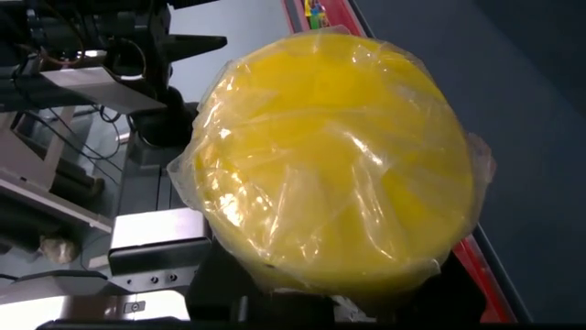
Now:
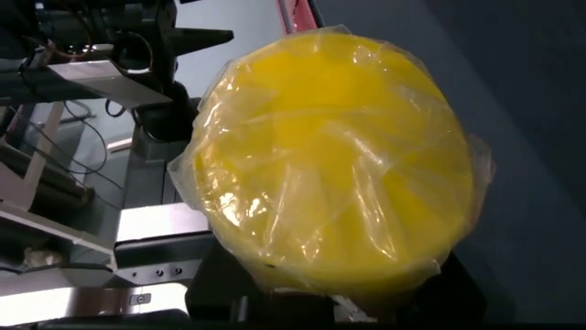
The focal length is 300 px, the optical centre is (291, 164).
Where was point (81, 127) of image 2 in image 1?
[89, 122]
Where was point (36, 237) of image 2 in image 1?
[49, 225]
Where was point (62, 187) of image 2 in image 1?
[74, 176]
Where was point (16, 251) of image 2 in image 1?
[31, 237]
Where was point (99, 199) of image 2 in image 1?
[109, 189]
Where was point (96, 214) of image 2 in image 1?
[107, 204]
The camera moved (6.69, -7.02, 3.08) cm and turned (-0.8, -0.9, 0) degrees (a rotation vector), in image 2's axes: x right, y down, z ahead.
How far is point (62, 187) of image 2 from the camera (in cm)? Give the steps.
Same point in image 1: (74, 176)
Lens distortion: small
Corrected for the turn = (74, 176) rotated by (0.8, 0.9, 0) degrees = (81, 172)
Parallax in x = 81 - 62 = 19 px
Pixels from centre = 81 - 291 = -210 px
Depth = (focal length · move right - pixels from centre · move ahead) / parallax = (300 · 6.69 - (-210) · 3.08) / 19 = (2007 - (-646.8)) / 19 = 2653.8 / 19 = 139.7 cm
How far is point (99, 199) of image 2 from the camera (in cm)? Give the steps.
Same point in image 1: (109, 189)
Lens distortion: small
Corrected for the turn = (109, 189) rotated by (0.8, 0.9, 0) degrees = (116, 185)
Parallax in x = 116 - 99 = 17 px
Pixels from centre = 116 - 291 = -175 px
Depth = (focal length · move right - pixels from centre · move ahead) / parallax = (300 · 6.69 - (-175) · 3.08) / 17 = (2007 - (-539)) / 17 = 2546 / 17 = 149.8 cm
